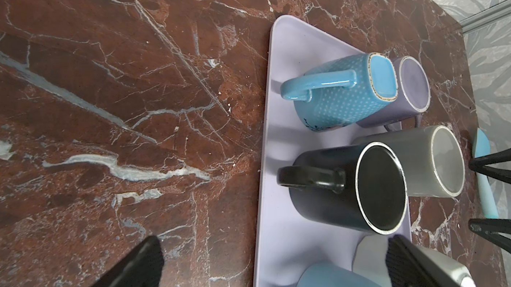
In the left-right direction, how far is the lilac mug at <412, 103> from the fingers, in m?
From here, 0.181 metres right.
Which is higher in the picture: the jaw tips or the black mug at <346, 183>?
The black mug at <346, 183> is higher in the picture.
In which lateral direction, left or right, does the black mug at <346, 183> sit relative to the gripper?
That's right.
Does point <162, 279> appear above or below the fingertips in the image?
In the image, point <162, 279> is below the fingertips.
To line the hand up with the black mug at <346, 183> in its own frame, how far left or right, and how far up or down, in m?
Move 0.066 metres right and 0.063 metres down.
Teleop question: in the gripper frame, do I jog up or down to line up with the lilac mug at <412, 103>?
The gripper should go down.
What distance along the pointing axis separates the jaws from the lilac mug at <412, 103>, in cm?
Around 22.2 centimetres forward.
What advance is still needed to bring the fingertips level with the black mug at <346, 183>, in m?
That'd be 0.105 metres.
